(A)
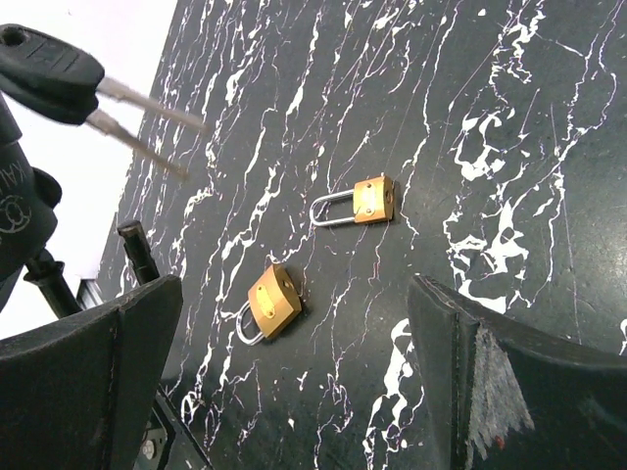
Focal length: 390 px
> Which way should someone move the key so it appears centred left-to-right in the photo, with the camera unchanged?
right
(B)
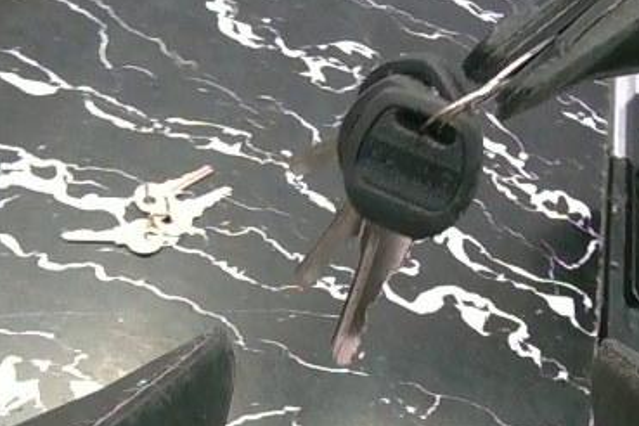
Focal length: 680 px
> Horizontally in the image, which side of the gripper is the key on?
left
